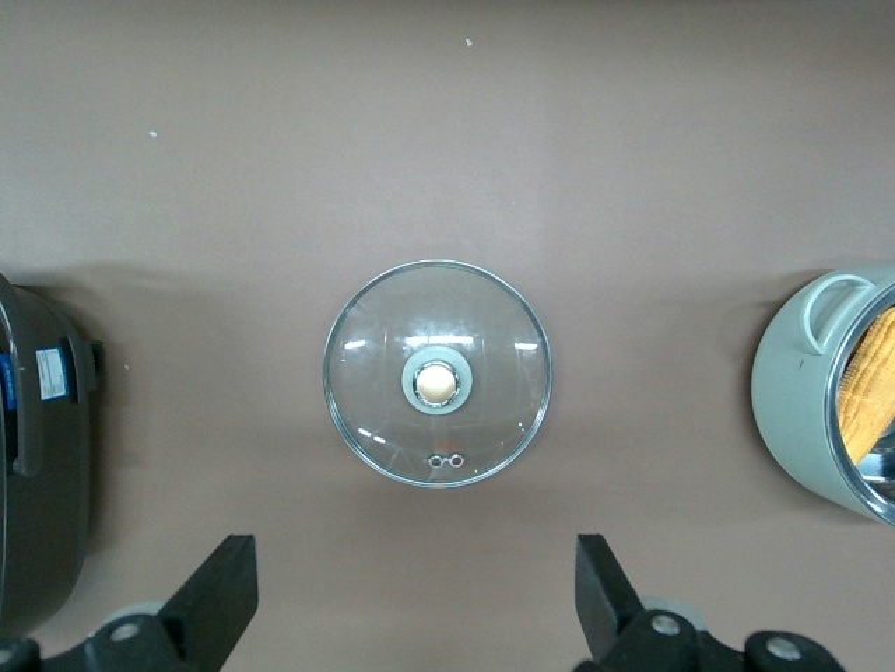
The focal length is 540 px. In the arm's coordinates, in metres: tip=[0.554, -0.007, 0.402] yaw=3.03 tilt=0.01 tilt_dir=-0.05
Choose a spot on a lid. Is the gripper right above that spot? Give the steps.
Lid: at (437, 363)
Spot straight below the gripper: (446, 375)
Gap right in the picture ≈ -0.009 m
Gap up in the picture ≈ 0.010 m
Picture right, in the arm's axes = (cos(yaw), sin(yaw)) = (cos(3.03), sin(3.03)) = (-0.994, 0.111)
Picture up, in the arm's axes = (-sin(yaw), cos(yaw)) = (-0.111, -0.994)
Move = gap right * picture right + gap up * picture up = -0.009 * (-0.994, 0.111) + 0.010 * (-0.111, -0.994) = (0.008, -0.011) m
Goal = tip + move = (0.554, -0.007) + (0.008, -0.011) = (0.562, -0.018) m
Length of the move = sqrt(0.008^2 + (-0.011)^2) = 0.014 m
Lined up (within 0.02 m)? 0.014 < 0.02, so yes
